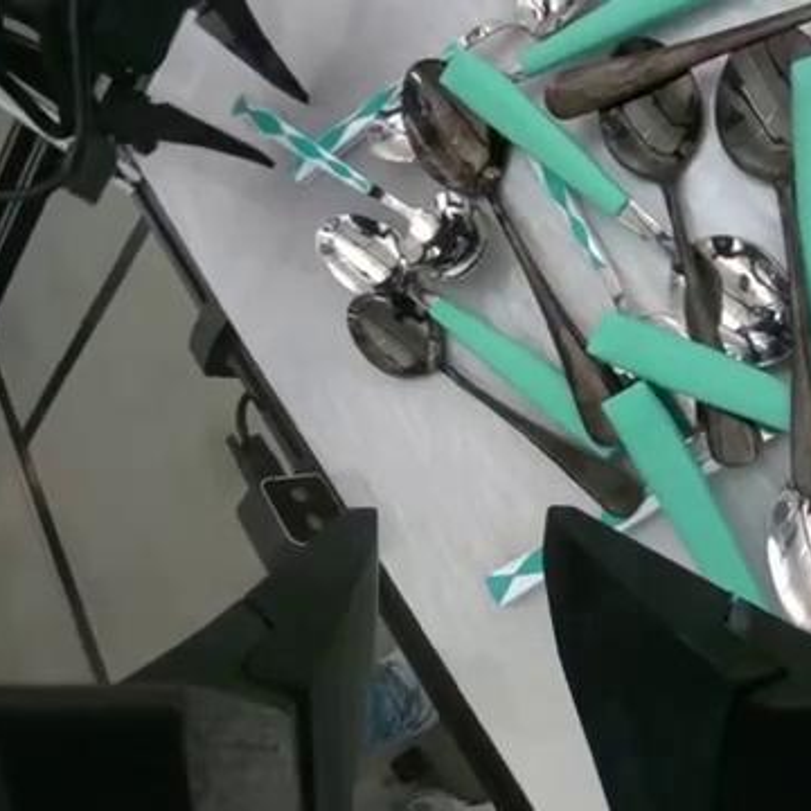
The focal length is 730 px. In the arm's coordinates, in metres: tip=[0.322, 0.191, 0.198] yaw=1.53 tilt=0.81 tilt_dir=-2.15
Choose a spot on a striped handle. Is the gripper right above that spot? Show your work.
Striped handle: pixel (273, 125)
Where the gripper would land: (786, 471)
Offset right in the image ~ -0.254 m
Offset up in the image ~ 0.184 m
Image right, in the arm's axes = (cos(yaw), sin(yaw)) = (cos(1.53), sin(1.53)) = (0.041, 0.999)
Image up, in the arm's axes = (-sin(yaw), cos(yaw)) = (-0.999, 0.041)
Move = offset right * image right + offset up * image up = -0.254 * (0.041, 0.999) + 0.184 * (-0.999, 0.041) = (-0.194, -0.246) m
Target = tip + move = (0.322, 0.191) + (-0.194, -0.246) = (0.128, -0.055) m
Length of the move = sqrt((-0.194)**2 + (-0.246)**2) = 0.313 m
Lined up (within 0.02 m)? 0.313 >= 0.02, so no
